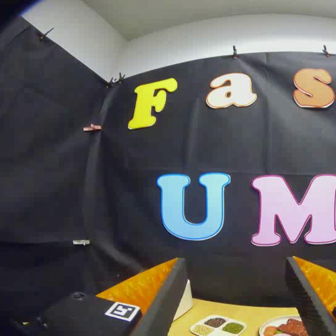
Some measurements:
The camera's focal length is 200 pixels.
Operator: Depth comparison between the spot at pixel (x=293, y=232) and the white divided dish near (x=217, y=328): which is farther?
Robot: The spot at pixel (x=293, y=232)
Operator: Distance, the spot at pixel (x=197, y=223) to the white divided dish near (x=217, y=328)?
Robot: 507 millimetres
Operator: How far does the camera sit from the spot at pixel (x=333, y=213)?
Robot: 560 millimetres
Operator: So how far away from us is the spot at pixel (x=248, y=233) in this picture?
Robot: 722 millimetres
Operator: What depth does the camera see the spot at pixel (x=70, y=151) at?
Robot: 1104 millimetres
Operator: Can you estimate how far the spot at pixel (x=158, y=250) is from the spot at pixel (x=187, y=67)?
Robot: 1119 millimetres
